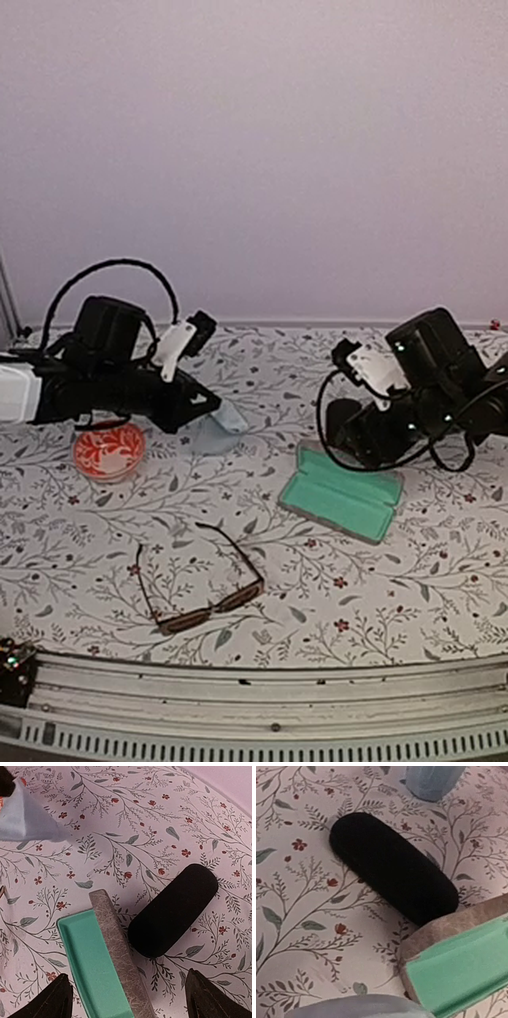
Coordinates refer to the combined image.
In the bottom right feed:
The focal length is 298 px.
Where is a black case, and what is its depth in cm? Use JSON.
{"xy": [394, 869], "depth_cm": 28.8}
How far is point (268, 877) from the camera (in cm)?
29.8
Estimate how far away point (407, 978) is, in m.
0.258
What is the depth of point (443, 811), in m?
0.409
